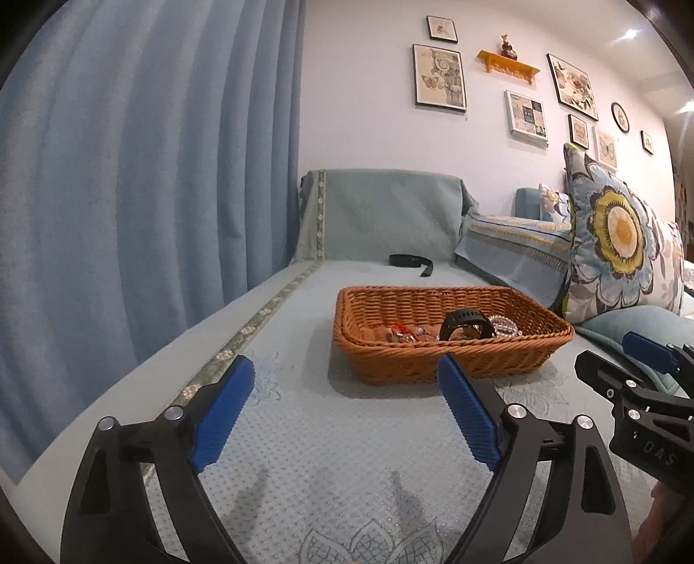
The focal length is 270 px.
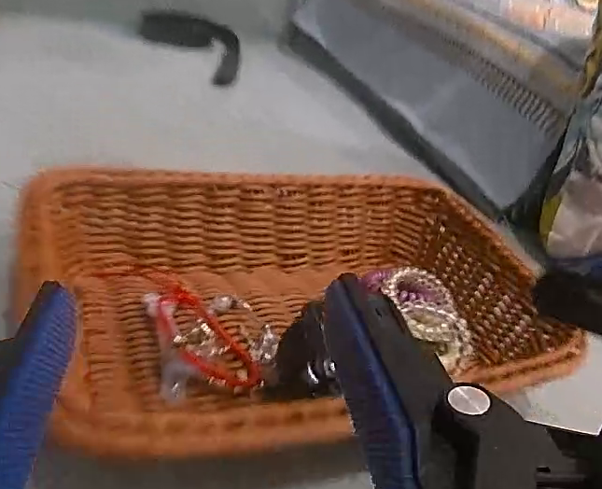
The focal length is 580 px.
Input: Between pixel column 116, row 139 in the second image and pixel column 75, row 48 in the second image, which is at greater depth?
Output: pixel column 75, row 48 in the second image
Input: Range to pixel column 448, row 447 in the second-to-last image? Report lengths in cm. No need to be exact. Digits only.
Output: 18
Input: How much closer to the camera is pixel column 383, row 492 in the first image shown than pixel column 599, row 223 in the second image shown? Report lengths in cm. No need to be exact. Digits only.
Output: 35
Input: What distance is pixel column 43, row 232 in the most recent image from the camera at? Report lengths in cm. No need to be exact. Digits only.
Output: 26
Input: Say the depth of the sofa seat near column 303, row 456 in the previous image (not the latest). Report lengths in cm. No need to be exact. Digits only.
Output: 17
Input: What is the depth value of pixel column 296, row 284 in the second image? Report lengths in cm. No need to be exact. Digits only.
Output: 37
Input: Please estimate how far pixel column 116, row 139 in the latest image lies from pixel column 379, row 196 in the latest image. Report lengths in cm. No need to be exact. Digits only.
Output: 26
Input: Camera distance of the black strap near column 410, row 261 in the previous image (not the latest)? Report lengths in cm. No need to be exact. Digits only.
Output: 107
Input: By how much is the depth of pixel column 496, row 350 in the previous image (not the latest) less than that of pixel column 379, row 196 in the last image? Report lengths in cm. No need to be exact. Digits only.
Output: 18
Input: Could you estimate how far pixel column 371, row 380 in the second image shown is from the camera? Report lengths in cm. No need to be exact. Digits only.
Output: 10
